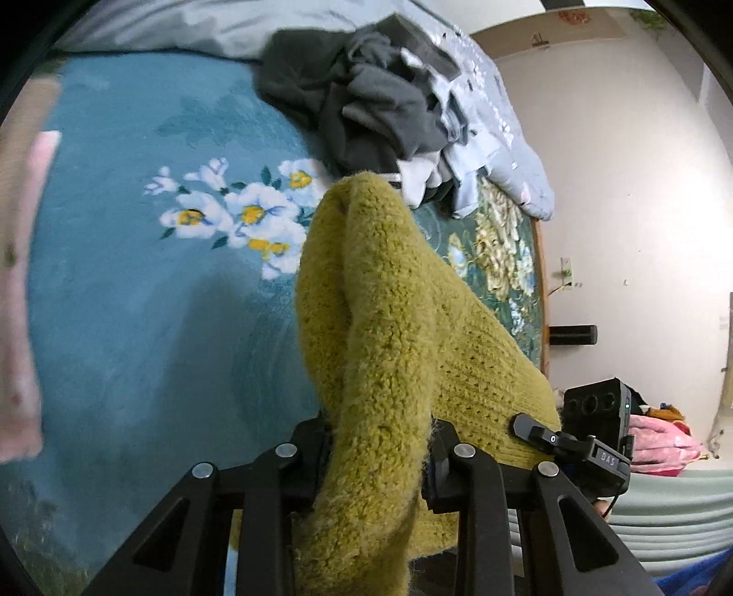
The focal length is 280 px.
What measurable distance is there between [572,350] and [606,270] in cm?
60.2

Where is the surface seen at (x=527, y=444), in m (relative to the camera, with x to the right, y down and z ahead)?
(0.098, 0.078, 0.140)

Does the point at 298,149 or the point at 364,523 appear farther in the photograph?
the point at 298,149

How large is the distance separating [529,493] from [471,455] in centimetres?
2.3

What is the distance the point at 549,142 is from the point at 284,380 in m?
2.431

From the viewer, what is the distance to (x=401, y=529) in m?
0.068

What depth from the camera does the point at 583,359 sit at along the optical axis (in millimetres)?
1472

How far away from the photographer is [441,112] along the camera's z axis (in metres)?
0.281

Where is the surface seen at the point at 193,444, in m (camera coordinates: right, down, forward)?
(-0.160, 0.116, 0.202)

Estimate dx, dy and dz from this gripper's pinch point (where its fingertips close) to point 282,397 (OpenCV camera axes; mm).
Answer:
(-86, 46, 137)

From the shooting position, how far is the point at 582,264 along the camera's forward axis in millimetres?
1493

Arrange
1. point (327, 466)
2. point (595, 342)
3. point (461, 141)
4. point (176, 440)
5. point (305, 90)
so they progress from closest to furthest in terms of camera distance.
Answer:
1. point (327, 466)
2. point (176, 440)
3. point (305, 90)
4. point (461, 141)
5. point (595, 342)

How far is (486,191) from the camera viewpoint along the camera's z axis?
2.076ft

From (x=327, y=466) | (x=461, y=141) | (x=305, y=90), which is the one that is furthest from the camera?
(x=461, y=141)

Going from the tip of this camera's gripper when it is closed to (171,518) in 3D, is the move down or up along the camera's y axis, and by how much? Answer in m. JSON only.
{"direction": "down", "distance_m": 0.018}

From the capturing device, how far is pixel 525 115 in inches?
64.06

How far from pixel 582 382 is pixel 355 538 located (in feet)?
6.776

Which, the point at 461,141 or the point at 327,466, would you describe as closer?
the point at 327,466

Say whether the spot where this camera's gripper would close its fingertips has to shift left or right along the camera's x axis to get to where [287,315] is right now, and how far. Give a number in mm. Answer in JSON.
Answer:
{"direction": "left", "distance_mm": 80}

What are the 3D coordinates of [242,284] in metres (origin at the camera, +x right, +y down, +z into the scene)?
(-0.116, -0.030, 0.243)

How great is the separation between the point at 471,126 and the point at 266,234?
17.12 inches

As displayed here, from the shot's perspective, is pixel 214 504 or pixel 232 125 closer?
pixel 214 504

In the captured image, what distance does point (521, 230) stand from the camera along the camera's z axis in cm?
80.3

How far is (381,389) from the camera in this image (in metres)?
0.077

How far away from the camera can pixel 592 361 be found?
1.424 m

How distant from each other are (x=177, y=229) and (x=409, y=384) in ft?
0.767

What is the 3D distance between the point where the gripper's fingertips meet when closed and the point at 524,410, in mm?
101
